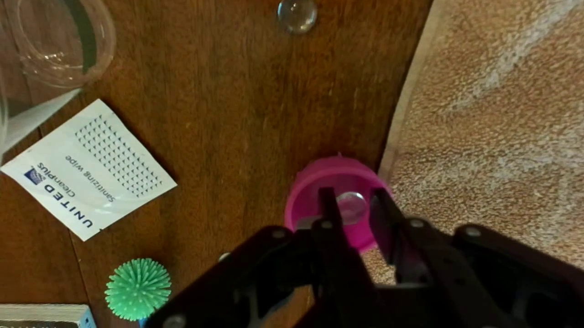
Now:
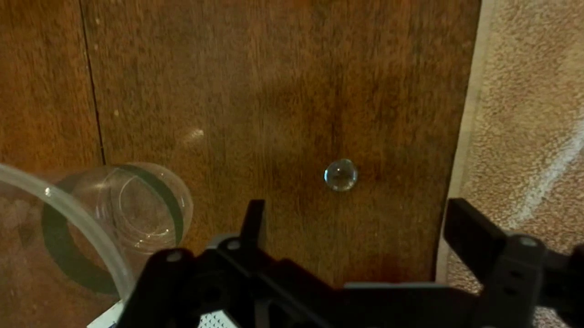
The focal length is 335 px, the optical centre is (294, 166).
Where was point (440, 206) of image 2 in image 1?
[404, 65]
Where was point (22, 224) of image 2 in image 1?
out of view
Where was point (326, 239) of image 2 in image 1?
[275, 93]
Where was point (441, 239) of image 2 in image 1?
[399, 104]
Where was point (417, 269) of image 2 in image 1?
[369, 135]
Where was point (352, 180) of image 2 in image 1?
[310, 22]
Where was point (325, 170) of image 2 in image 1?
[280, 3]
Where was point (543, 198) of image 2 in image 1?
[515, 65]
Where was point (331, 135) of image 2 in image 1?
out of view
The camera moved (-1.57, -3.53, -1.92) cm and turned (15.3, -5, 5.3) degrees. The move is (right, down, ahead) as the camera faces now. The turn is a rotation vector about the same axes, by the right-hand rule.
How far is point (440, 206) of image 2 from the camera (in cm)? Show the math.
In image 1: (404, 65)
Lens distortion: small
With the camera's turn undone = (404, 65) rotated by (-15.3, 5, -5.3) degrees = (426, 145)
Parallax in y = 145 - 206 = -61 px
Pixels from centre = 145 - 166 = -21 px
Depth = (focal length × move down - pixels from centre × move ahead) / parallax = (335 × (-3.53) - (-21) × (-1.92)) / (-61) = (-1182.55 - 40.32) / (-61) = -1222.87 / (-61) = 20.0 cm
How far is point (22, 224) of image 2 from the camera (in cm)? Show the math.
In image 1: out of view, so can't triangulate
Depth by eye ≈ 21.2 cm
